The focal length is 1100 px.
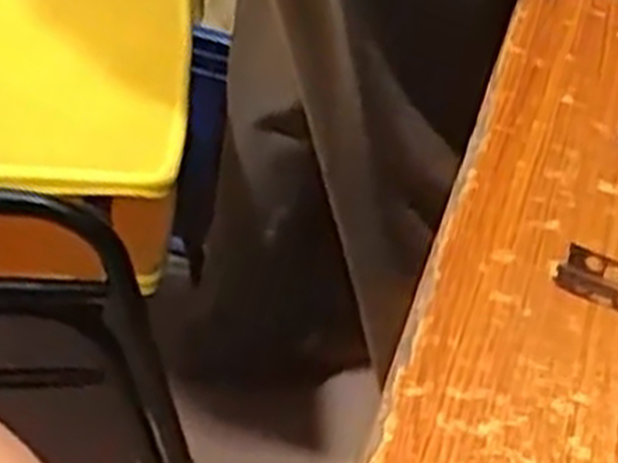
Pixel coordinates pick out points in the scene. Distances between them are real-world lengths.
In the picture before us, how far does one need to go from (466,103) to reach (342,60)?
97 millimetres

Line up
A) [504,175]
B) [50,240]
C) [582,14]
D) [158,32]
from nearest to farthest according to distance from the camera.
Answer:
[504,175] → [582,14] → [50,240] → [158,32]

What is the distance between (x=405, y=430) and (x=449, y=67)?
0.410 meters

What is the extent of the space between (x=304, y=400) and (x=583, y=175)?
0.659 metres

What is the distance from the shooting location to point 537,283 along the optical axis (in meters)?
0.472

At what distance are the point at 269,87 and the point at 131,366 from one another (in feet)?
0.894

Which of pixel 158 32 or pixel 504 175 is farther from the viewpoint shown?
pixel 158 32

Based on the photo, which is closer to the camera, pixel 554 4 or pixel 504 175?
pixel 504 175

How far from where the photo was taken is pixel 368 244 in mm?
924

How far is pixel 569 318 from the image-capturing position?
0.455 metres

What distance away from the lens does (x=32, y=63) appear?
926 millimetres

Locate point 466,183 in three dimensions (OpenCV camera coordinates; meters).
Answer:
(0.075, -0.023, 0.522)

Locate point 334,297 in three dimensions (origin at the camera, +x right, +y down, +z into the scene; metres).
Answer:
(0.027, 0.064, 1.080)

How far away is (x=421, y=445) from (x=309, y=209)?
656 mm

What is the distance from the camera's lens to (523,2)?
658 mm

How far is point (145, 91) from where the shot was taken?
2.994 ft

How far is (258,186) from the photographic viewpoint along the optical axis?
1063 mm

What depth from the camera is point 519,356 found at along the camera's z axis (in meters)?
0.436

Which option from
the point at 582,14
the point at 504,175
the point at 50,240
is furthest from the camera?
the point at 50,240

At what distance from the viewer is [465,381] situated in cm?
42.5

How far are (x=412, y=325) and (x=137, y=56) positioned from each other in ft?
1.809

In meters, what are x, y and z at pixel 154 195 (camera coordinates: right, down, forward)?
(-0.104, -0.024, 0.815)
